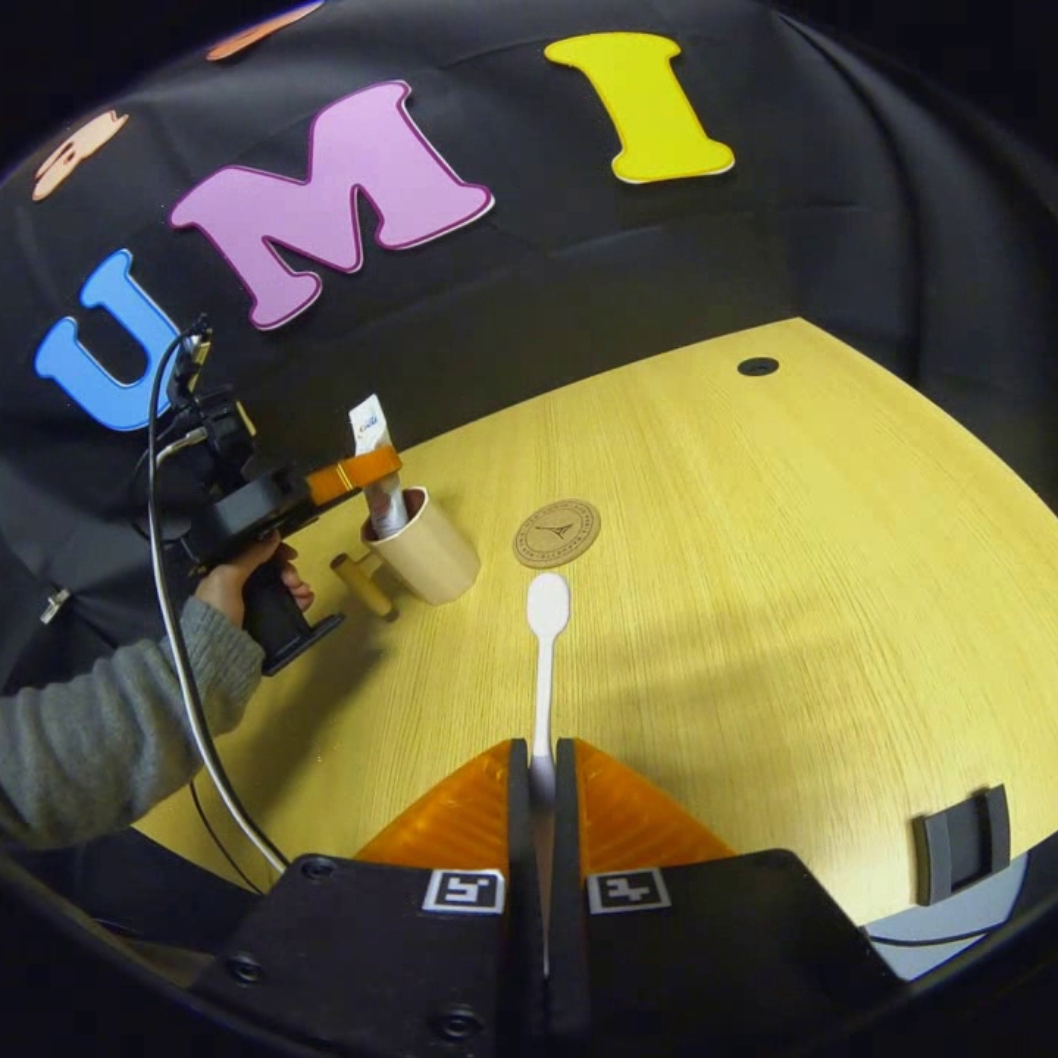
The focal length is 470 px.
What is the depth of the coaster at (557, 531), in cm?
47.0
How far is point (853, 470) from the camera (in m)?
0.333
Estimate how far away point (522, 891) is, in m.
0.070
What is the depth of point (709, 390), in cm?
52.2
